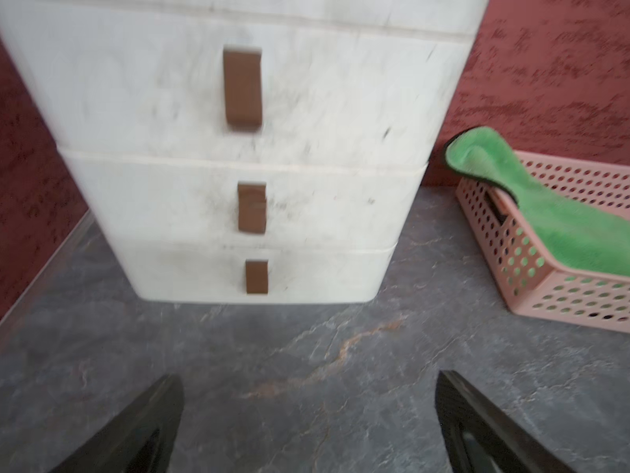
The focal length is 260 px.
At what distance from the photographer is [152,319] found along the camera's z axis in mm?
260

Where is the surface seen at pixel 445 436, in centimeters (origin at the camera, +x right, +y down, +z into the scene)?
(4.4, 6.4, 9.1)

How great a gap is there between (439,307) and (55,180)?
1.748ft

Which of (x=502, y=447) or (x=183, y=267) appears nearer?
(x=502, y=447)

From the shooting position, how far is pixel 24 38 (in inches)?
5.25

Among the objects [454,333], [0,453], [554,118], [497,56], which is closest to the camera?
[0,453]

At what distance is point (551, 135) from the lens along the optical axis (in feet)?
1.62

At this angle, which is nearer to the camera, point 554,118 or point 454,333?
point 454,333

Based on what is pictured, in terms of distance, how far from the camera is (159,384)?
3.35 inches

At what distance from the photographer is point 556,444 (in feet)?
0.73

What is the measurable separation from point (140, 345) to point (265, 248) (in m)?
0.14

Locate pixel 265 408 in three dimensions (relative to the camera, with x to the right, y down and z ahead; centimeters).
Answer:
(-4.1, 13.2, 21.7)

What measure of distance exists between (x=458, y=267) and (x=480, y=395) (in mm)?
306

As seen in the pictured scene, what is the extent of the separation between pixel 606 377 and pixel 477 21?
332 mm

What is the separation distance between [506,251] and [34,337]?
0.50 metres

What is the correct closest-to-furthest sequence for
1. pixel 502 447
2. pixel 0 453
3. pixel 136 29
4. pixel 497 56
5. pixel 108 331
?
pixel 502 447 < pixel 136 29 < pixel 0 453 < pixel 108 331 < pixel 497 56

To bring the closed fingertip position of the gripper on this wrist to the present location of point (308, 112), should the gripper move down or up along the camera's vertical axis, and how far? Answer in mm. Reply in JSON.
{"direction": "up", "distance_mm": 122}

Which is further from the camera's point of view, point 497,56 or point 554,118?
point 554,118

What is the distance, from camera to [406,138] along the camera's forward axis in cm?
18.2

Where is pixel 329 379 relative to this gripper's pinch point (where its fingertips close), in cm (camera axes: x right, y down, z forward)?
(1.5, 7.0, 14.2)

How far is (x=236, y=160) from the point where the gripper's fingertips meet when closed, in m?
0.14

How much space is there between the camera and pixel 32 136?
329 millimetres

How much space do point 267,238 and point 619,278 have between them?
31.9 centimetres

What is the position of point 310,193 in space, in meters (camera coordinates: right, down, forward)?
(-0.003, -0.031, 0.201)

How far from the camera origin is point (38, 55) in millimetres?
138

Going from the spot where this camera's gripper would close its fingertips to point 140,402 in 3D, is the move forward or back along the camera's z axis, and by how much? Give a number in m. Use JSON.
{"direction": "back", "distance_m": 0.019}

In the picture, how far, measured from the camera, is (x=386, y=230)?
9.23 inches
